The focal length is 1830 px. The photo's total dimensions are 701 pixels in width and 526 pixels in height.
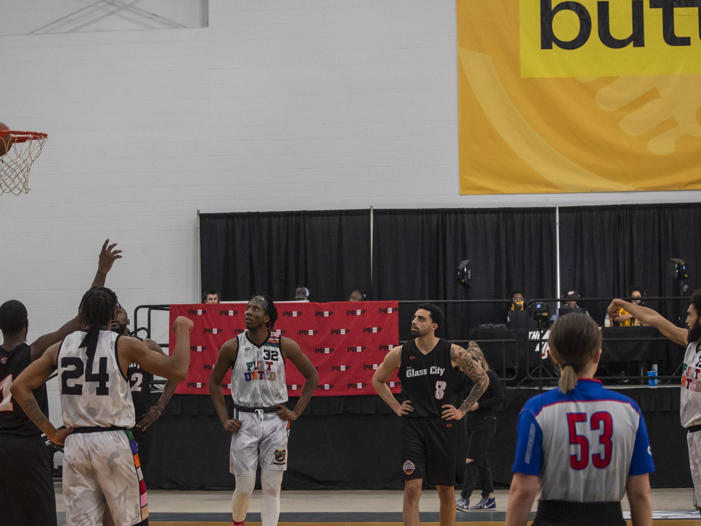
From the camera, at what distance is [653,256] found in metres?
30.4

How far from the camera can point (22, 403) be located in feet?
33.8

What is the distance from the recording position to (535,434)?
6885mm

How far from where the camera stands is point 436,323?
46.1 feet

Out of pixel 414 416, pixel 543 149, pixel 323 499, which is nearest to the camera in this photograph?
pixel 414 416

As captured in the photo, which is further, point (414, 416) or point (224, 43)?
point (224, 43)

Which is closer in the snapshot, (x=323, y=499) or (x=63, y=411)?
(x=63, y=411)

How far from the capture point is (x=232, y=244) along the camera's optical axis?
31.1 meters

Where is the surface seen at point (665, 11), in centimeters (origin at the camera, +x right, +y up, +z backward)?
(509, 406, -2970)

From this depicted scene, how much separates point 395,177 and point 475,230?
5.31 ft

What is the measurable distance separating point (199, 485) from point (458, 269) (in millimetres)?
7029

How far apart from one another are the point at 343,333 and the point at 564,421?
1746 centimetres

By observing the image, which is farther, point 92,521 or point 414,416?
point 414,416

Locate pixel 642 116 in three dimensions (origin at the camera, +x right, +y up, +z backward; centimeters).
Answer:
(470, 236, -2960)

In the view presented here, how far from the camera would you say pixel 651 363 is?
2836cm

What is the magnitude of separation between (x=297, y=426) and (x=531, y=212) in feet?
24.9

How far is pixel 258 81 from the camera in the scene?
31.1 m

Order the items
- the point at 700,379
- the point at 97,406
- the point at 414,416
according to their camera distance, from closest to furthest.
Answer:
the point at 97,406 → the point at 700,379 → the point at 414,416

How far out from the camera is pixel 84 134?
3161 cm

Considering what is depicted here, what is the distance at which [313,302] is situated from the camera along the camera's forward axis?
85.6 ft

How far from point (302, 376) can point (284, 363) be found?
944cm

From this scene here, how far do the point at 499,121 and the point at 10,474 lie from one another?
64.8ft

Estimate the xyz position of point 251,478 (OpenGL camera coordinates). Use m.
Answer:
(-0.78, -1.71, -14.51)
